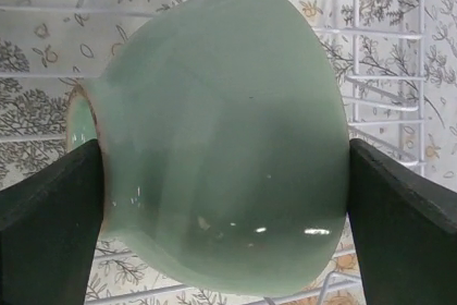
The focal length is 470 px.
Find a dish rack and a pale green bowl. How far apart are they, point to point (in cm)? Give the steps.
Dish rack: at (362, 97), depth ≈ 33.4 cm
Pale green bowl: at (211, 111), depth ≈ 12.9 cm
Gap in the image plane ≈ 10.0 cm
Depth gap = 33.4 − 12.9 = 20.5 cm
Straight-line distance = √(gap in the image plane² + depth gap²) = √(10.0² + 20.5²) = 22.8 cm
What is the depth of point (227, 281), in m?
0.130
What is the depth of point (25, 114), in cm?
23.7
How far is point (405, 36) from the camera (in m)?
0.339
